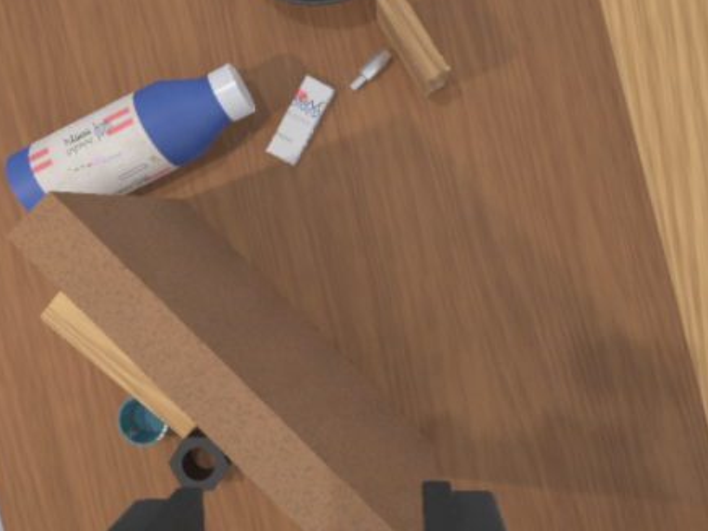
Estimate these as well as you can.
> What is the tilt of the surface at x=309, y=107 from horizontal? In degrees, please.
About 0°.
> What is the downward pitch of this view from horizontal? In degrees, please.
About 83°.
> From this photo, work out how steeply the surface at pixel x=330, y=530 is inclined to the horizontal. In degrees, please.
About 0°.
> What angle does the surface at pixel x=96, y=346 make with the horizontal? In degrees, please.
About 0°.
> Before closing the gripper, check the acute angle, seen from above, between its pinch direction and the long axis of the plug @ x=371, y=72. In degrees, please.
About 42°.
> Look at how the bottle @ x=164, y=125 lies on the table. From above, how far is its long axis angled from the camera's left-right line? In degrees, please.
About 26°.
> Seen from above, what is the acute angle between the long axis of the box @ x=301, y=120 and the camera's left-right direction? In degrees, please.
About 61°.
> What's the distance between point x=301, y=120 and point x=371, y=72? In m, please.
About 0.05 metres.
